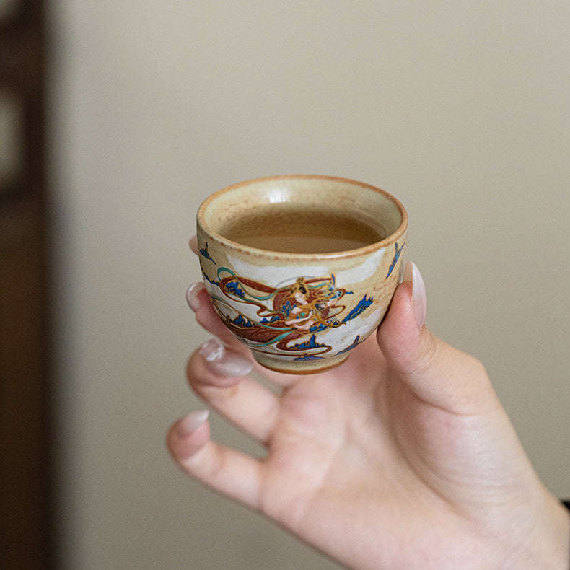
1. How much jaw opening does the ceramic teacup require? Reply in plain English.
About 61 mm across.
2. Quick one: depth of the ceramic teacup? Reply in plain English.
It's about 278 mm away.
